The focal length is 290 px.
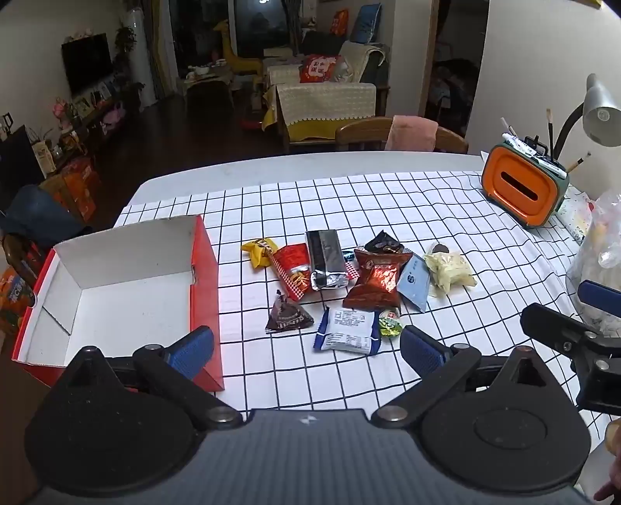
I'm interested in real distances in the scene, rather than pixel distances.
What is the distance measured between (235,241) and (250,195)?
13.1cm

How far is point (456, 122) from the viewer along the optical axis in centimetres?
279.1

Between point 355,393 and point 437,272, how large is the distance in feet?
0.687

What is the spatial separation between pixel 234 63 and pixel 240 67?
0.124 metres

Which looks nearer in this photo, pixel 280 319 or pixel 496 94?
pixel 280 319

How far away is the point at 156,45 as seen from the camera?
3067 millimetres

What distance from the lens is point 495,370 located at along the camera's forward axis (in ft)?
0.264

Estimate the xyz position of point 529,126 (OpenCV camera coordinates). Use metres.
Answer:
(0.816, -0.487, 0.756)

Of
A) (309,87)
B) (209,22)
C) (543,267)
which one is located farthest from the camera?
(209,22)

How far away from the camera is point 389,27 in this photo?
5.068 ft

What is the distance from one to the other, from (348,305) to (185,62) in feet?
16.192

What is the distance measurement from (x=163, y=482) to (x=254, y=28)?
197.08 inches

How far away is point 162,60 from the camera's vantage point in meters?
3.297

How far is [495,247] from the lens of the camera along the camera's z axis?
467 mm

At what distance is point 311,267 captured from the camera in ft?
1.228

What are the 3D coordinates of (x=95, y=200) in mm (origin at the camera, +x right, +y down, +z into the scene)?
(-1697, -473, 1844)

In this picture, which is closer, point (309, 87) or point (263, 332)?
point (263, 332)

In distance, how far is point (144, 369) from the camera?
77 mm

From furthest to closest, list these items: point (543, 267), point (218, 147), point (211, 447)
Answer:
point (218, 147) → point (543, 267) → point (211, 447)

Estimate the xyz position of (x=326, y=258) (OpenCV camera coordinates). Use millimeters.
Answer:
(25, -1, 383)

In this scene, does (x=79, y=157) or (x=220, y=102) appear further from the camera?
(x=220, y=102)

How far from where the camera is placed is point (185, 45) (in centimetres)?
335.1

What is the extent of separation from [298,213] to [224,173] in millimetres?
229
